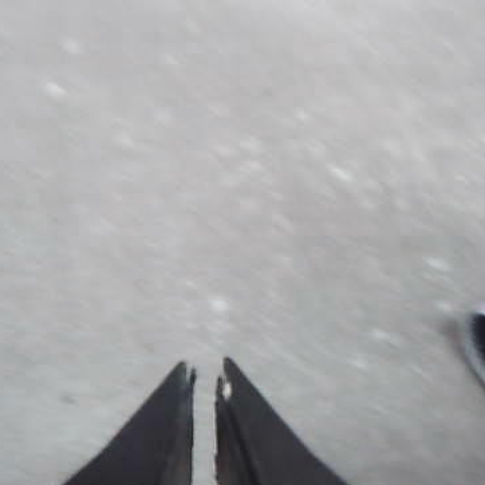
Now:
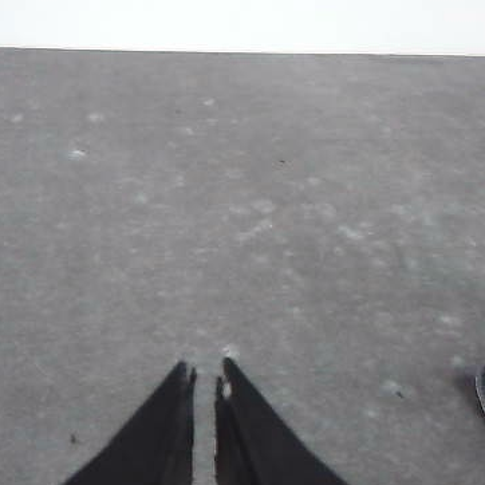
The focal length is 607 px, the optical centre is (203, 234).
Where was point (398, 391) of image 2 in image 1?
[386, 340]
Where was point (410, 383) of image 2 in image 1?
[398, 332]
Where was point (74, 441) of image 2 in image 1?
[67, 400]
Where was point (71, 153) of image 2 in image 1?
[50, 89]
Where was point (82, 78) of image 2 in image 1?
[58, 1]
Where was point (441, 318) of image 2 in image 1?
[430, 261]
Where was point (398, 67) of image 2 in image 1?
out of view
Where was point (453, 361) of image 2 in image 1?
[441, 307]
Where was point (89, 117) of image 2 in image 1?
[66, 47]
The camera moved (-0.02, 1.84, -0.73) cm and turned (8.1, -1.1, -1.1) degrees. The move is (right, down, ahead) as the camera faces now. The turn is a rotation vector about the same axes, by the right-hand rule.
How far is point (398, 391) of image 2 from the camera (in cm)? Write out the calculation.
Same point in image 1: (386, 340)
Lens distortion: small
Without the rotation = (386, 340) rotated by (-8.1, 1.1, 1.1) degrees = (403, 436)
Disparity in y = 436 - 391 = 45 px
Pixels from centre = 436 - 234 = 202 px
Depth = (focal length * move down - pixels from centre * move ahead) / disparity = (607 * 1.84 - 202 * (-0.73)) / 45 = (1116.88 - (-147.46)) / 45 = 1264.34 / 45 = 28.1 cm
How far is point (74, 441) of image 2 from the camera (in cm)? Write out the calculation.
Same point in image 1: (67, 400)
Lens distortion: small
Without the rotation = (67, 400) rotated by (-8.1, 1.1, 1.1) degrees = (69, 493)
Disparity in y = 493 - 441 = 52 px
Pixels from centre = 493 - 234 = 259 px
Depth = (focal length * move down - pixels from centre * move ahead) / disparity = (607 * 1.84 - 259 * (-0.73)) / 52 = (1116.88 - (-189.07)) / 52 = 1305.95 / 52 = 25.1 cm
